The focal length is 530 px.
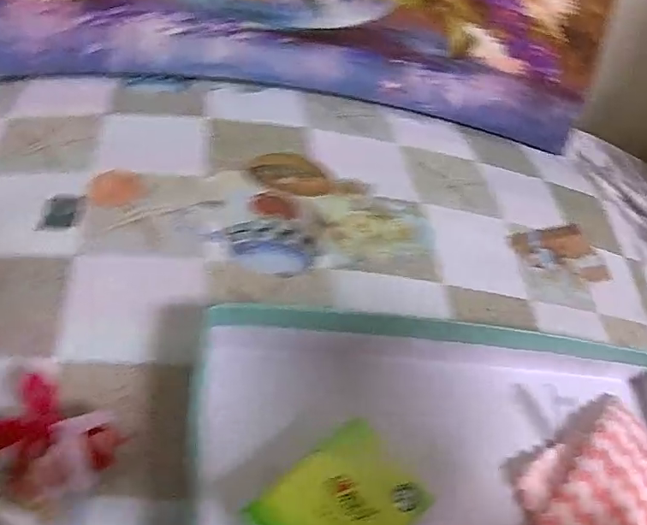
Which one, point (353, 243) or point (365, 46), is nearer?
point (353, 243)

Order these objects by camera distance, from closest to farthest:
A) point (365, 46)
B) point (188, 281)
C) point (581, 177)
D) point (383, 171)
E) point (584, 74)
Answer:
point (188, 281) < point (383, 171) < point (365, 46) < point (584, 74) < point (581, 177)

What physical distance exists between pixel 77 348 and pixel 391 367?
0.15m

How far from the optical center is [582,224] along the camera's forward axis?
391 mm

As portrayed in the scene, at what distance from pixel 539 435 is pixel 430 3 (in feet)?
1.01

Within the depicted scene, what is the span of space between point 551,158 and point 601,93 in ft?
0.58

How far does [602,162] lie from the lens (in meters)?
0.49

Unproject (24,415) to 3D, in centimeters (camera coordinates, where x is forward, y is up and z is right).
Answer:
(18.4, -5.9, -12.2)

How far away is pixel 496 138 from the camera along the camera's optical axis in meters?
0.43

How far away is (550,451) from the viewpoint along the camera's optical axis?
0.24 m

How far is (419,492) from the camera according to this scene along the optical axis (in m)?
0.19

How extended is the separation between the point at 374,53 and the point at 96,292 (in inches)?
10.80

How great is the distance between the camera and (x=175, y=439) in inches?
7.81

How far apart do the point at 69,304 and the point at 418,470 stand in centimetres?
17.8

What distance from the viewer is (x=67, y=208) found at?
10.26 inches

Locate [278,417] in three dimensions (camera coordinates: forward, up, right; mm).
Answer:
(214, -65, -18)

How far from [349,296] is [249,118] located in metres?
0.15

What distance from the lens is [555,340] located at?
0.26 metres

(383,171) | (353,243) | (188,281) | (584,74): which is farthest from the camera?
(584,74)

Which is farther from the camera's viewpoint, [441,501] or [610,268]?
[610,268]

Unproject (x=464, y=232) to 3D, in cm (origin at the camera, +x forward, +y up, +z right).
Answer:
(33.3, 2.3, 9.1)

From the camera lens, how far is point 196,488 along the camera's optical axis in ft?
0.57

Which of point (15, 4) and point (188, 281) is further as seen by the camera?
point (15, 4)
